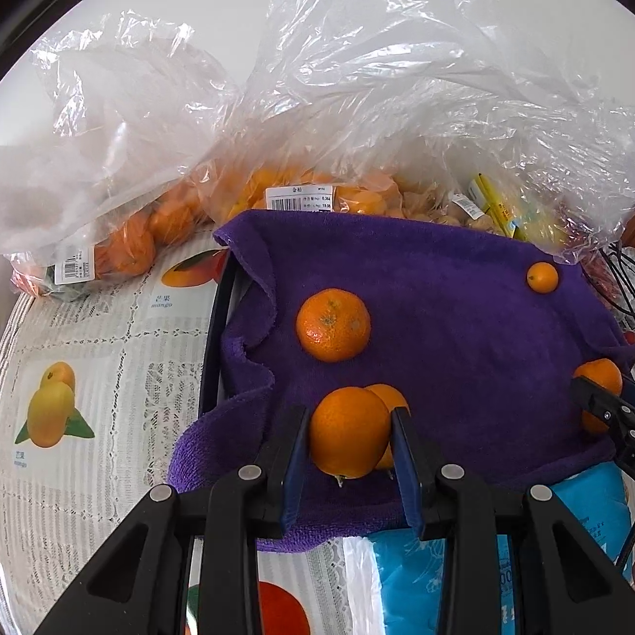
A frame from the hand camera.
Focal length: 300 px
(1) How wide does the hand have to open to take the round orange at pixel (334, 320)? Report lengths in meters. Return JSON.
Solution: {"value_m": 0.041}
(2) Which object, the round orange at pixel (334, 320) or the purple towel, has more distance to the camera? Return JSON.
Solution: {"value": "purple towel"}
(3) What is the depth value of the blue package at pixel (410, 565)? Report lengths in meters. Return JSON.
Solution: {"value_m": 0.077}
